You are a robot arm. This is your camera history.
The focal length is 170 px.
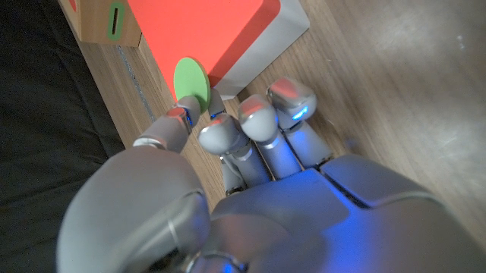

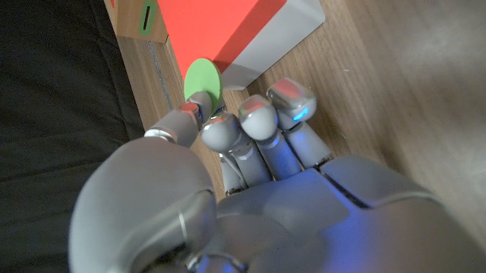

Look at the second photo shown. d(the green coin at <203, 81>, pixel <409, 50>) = 14.1 centimeters
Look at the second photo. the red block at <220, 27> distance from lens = 12.8 centimeters
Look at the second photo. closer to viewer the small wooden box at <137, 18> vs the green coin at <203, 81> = the green coin
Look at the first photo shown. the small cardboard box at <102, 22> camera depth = 27.1 centimeters
